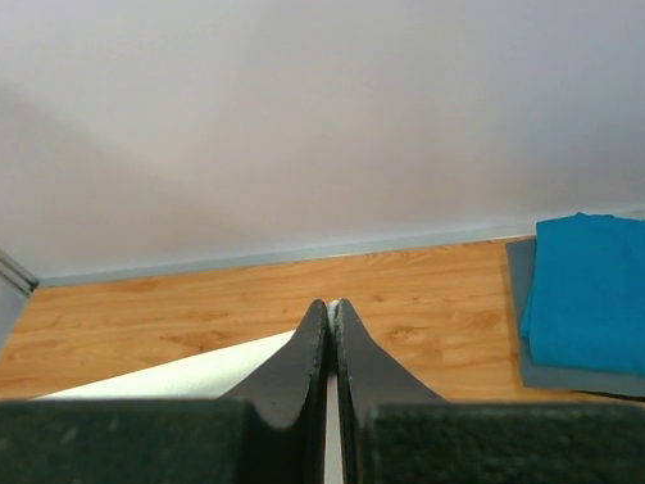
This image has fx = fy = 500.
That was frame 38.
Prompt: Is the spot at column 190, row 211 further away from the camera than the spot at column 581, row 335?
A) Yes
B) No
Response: A

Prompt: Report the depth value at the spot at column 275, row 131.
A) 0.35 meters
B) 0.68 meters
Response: B

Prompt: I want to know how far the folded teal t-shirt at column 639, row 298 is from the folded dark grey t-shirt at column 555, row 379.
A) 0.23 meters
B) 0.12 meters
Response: B

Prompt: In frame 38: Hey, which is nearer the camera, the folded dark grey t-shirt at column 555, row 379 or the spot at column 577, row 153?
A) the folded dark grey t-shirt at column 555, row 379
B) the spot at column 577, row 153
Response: A

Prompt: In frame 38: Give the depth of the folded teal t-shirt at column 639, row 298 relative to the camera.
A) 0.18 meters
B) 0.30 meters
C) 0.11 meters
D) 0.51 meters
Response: D

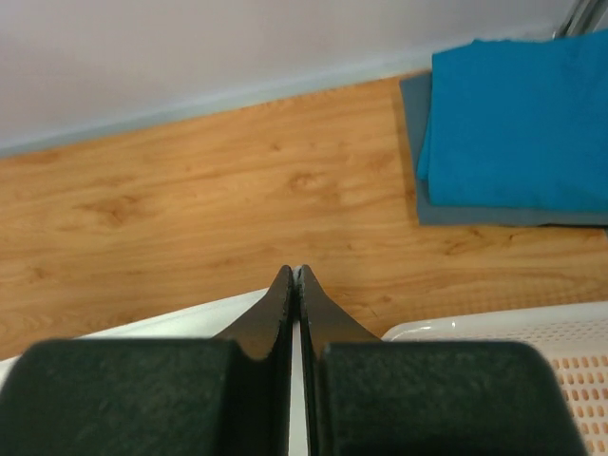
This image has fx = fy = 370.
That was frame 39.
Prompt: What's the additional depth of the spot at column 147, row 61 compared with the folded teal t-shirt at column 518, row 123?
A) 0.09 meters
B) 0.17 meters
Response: B

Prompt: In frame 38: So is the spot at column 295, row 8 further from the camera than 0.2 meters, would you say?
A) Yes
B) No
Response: A

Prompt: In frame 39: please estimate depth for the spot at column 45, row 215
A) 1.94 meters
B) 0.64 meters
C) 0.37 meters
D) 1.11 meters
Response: B

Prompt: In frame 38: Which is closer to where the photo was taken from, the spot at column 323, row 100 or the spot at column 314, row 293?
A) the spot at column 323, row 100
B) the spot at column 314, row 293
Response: A

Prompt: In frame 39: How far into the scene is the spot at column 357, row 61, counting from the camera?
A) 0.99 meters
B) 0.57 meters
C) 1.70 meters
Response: B

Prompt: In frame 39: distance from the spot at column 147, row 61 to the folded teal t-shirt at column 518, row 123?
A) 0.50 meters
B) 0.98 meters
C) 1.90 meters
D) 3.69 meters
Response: A

